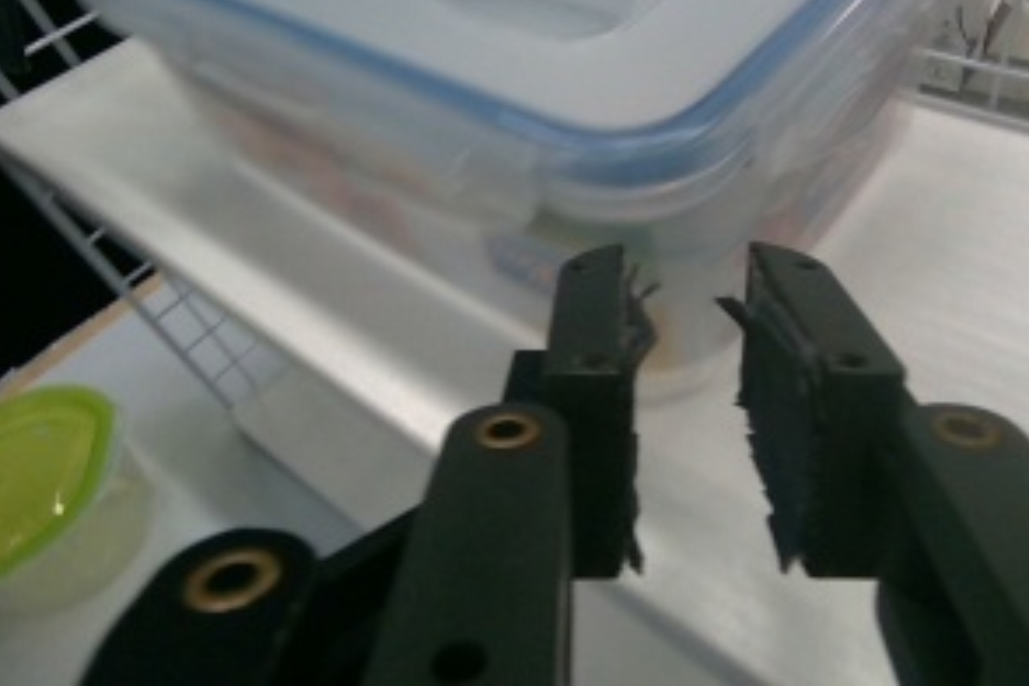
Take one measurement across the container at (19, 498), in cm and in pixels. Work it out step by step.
Actual span ≈ 9.8 cm
Edges: (15, 397), (15, 610)
Span in the image = 610 - 397 = 213 px
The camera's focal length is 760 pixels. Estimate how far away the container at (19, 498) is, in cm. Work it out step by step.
Depth = focal length * actual span / span in the image = 760 * 9.8 / 213 = 35.0 cm
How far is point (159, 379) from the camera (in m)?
0.45
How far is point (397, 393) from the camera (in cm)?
16.2
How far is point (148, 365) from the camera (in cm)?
45.7
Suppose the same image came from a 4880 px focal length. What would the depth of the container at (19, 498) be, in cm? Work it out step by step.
Depth = focal length * actual span / span in the image = 4880 * 9.8 / 213 = 224.5 cm
